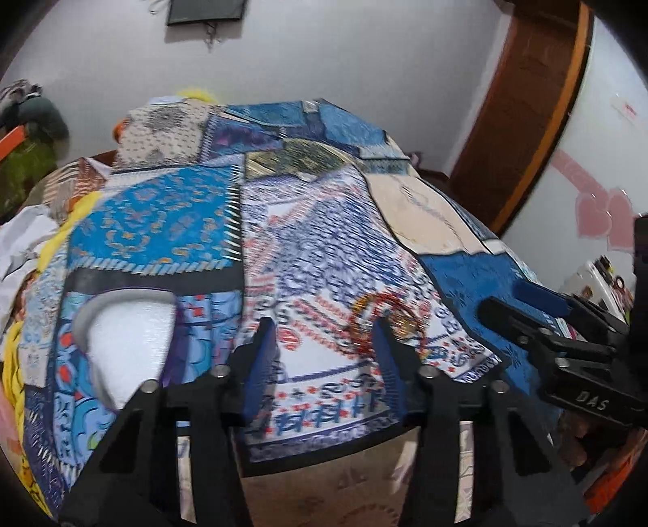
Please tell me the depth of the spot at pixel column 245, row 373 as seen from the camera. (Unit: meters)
0.079 meters
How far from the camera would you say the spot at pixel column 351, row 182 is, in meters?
0.290 meters
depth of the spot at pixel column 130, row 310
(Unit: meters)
0.147 meters
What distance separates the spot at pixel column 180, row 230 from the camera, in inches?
9.3 inches
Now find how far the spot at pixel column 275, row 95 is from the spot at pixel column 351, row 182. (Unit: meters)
1.283 meters
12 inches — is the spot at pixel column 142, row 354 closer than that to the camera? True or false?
true
